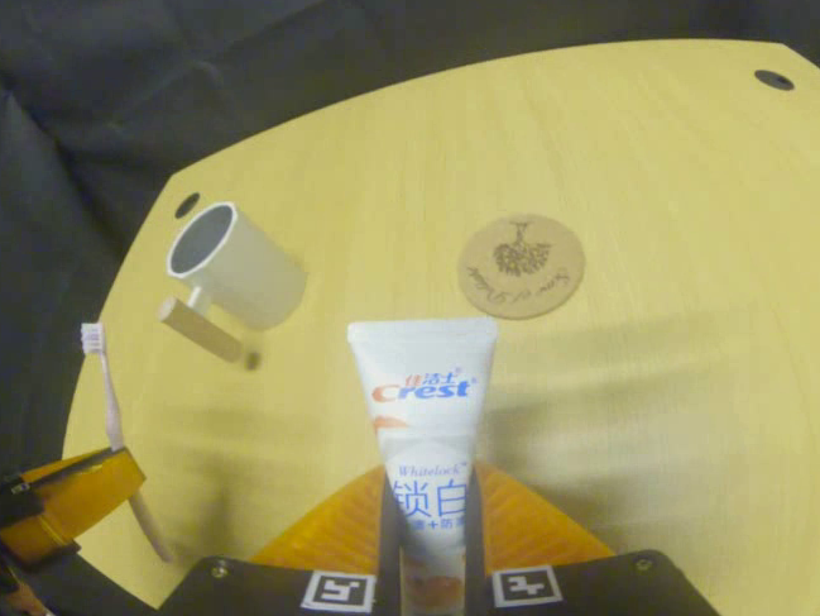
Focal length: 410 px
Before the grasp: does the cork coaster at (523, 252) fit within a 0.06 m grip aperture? no
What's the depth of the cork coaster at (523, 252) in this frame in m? ~0.299 m
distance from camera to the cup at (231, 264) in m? ~0.271 m
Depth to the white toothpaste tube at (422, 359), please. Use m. ~0.112 m
